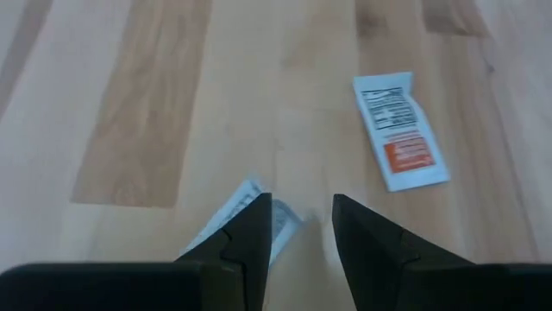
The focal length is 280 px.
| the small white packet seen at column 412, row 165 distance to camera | 13.7 cm |
